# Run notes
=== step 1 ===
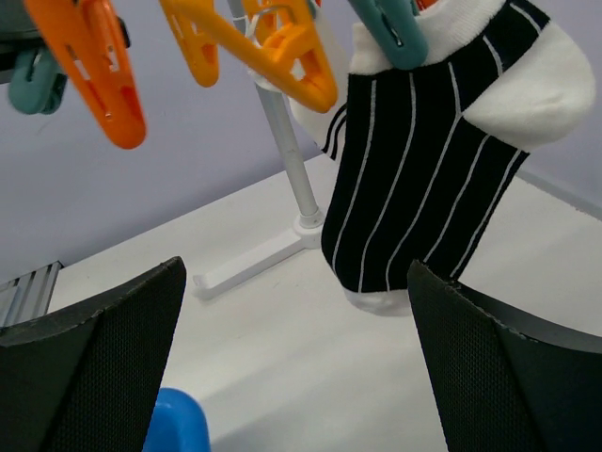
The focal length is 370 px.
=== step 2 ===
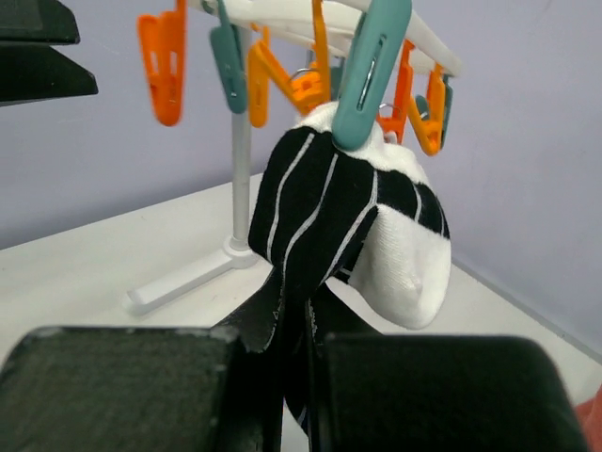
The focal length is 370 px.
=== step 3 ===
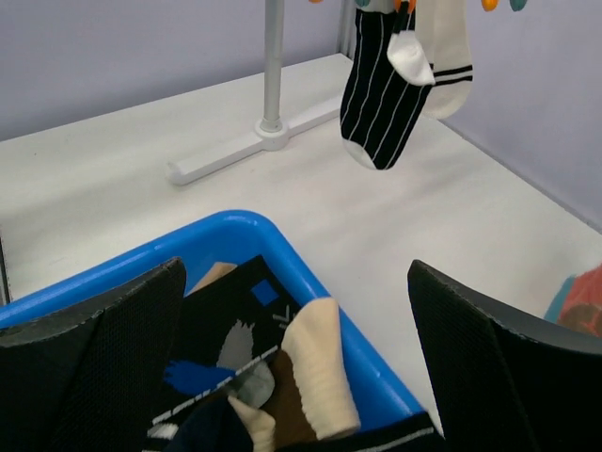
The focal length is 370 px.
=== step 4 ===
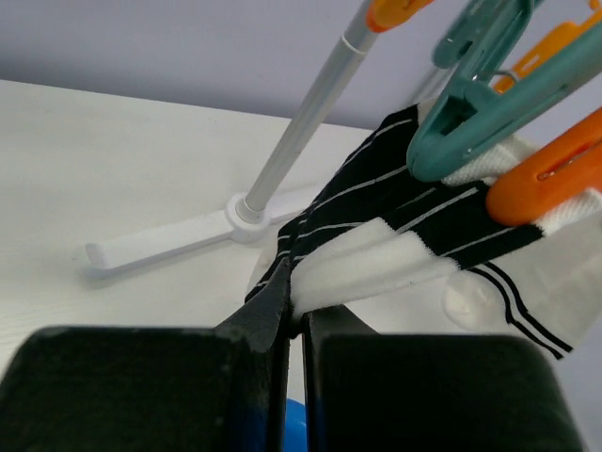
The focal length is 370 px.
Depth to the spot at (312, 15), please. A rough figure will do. 517 millimetres
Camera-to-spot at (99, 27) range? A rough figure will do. 440 millimetres
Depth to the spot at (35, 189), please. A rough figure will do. 364 millimetres
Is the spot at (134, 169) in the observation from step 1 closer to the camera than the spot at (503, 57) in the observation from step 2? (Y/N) N
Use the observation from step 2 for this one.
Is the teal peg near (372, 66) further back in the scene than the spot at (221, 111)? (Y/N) N
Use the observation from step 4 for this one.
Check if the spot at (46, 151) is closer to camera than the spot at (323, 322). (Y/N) N
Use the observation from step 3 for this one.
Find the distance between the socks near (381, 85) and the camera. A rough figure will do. 315 millimetres
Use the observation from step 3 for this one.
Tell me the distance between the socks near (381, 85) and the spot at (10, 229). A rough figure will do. 488 millimetres
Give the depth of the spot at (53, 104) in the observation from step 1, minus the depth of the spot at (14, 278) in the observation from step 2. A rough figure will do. -350 millimetres
